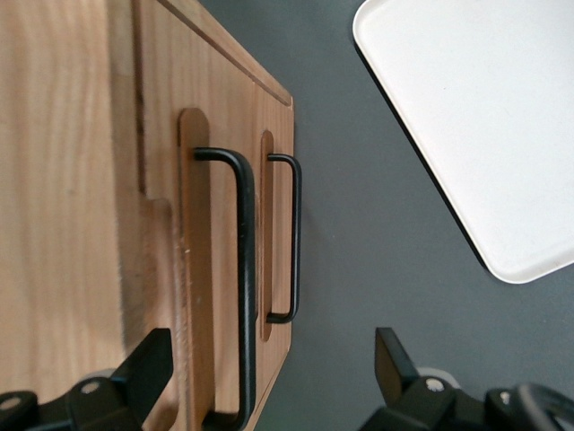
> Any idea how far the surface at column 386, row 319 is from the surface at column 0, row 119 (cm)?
About 44.1 centimeters.
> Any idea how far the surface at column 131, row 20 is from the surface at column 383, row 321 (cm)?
About 43.5 centimeters.
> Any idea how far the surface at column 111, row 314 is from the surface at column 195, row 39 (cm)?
About 14.8 centimeters.
